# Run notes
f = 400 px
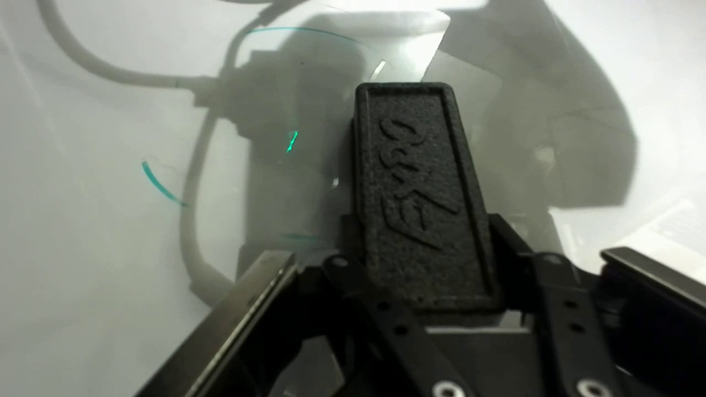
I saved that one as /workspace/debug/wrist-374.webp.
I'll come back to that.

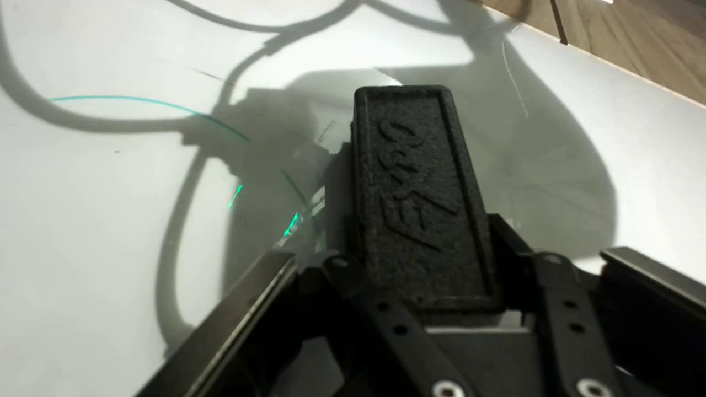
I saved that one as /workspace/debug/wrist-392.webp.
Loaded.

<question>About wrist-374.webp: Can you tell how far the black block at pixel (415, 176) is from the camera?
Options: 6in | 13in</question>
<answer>6in</answer>
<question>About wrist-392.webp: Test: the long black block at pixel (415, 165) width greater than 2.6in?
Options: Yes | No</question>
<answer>No</answer>
